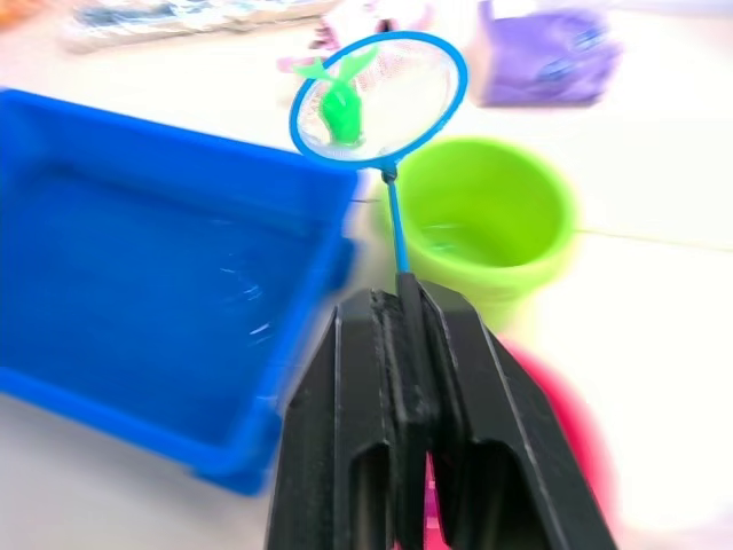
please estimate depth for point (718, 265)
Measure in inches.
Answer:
It's roughly 13.5 in from the lens.
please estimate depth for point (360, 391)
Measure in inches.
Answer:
It's roughly 2.4 in from the lens.
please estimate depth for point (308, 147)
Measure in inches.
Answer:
It's roughly 7.5 in from the lens.
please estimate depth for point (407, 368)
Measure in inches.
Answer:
It's roughly 2.6 in from the lens.
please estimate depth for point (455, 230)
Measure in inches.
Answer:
It's roughly 12.6 in from the lens.
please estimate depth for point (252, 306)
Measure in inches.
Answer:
It's roughly 11.8 in from the lens.
